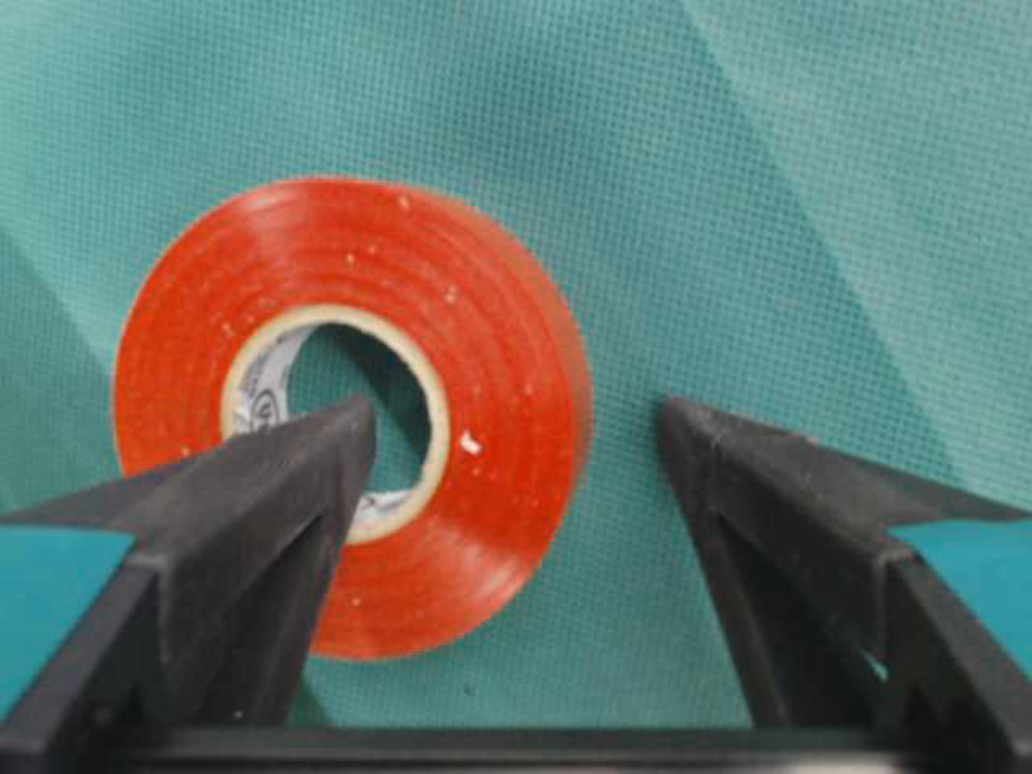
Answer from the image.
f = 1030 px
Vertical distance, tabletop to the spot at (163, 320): 1.9 cm
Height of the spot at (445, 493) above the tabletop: 1.9 cm
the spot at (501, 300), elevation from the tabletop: 1.8 cm
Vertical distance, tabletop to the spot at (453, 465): 1.9 cm
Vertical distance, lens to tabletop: 15.9 cm
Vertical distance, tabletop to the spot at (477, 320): 1.9 cm
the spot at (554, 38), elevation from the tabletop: 0.0 cm
